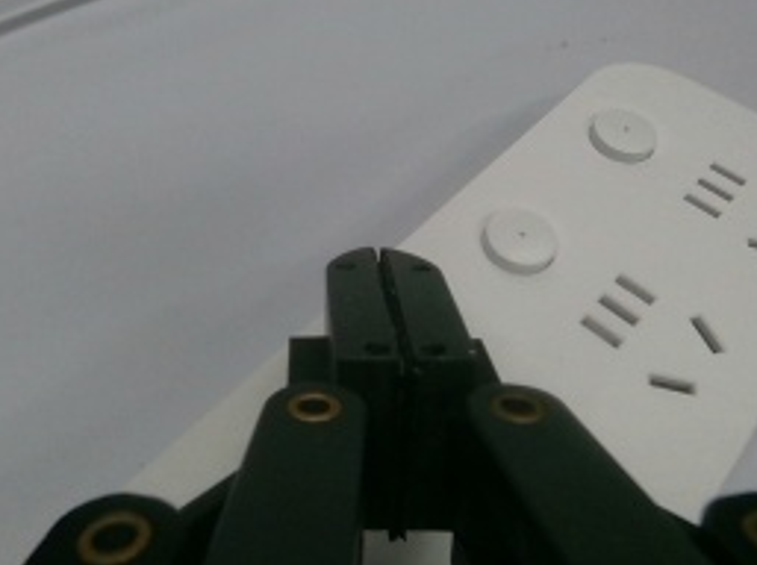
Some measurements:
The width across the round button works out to 1.5 centimeters.
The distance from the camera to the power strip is 12.4 centimeters.
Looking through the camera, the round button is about 12.5 centimeters away.
